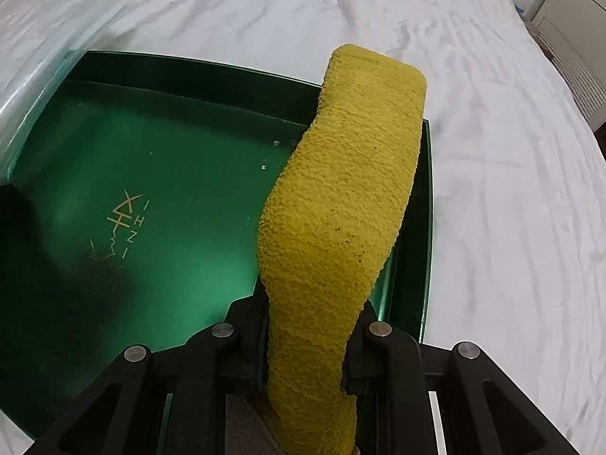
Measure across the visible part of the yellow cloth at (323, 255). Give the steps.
Physical span: about 3.3 cm
Edges: (257, 241), (381, 268)
Apparent span = sqrt((381 - 257)^2 + (268 - 241)^2) = 127 px
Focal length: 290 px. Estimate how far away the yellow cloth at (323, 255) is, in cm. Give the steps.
Distance from the camera = focal length * physical span / apparent span = 290 * 3.3 / 127 = 7.5 cm
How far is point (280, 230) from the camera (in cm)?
7.3
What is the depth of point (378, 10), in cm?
29.9
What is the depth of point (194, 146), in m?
0.17
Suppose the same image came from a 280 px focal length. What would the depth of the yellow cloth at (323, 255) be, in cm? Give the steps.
Distance from the camera = focal length * physical span / apparent span = 280 * 3.3 / 127 = 7.3 cm
